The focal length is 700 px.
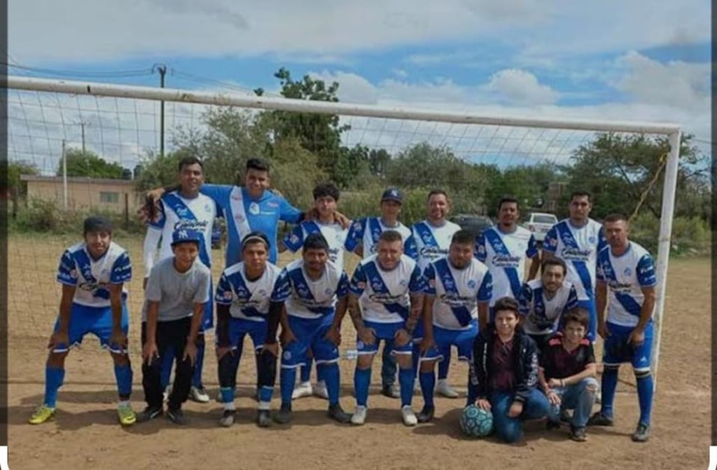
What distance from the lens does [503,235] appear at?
6137mm

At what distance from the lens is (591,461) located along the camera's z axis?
16.0ft

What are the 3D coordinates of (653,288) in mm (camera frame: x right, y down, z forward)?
(2326, 419, 5492)

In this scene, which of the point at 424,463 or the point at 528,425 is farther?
the point at 528,425

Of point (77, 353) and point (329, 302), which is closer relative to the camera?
point (329, 302)

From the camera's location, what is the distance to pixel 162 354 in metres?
5.42

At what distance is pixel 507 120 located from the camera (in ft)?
22.3

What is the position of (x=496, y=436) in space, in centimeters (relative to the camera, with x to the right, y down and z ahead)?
(104, 152, 528)

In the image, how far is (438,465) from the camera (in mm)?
4703

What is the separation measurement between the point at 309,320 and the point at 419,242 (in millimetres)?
1251

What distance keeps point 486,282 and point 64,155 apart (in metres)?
6.05

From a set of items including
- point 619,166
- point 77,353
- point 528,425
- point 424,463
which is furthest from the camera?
point 619,166

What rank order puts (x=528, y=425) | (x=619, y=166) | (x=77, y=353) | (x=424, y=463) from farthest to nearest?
(x=619, y=166), (x=77, y=353), (x=528, y=425), (x=424, y=463)

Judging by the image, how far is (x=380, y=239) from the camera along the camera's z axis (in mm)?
5457

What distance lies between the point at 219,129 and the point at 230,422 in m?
14.6

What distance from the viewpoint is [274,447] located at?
4934 millimetres

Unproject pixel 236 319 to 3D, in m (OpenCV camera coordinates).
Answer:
(-0.96, 0.67, 5.47)

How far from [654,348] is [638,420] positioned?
1.12 m

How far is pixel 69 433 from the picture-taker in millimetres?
5094

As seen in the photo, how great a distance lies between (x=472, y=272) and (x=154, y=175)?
837 cm

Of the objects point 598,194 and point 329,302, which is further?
point 598,194

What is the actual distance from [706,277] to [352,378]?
655 inches

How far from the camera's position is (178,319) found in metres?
5.38
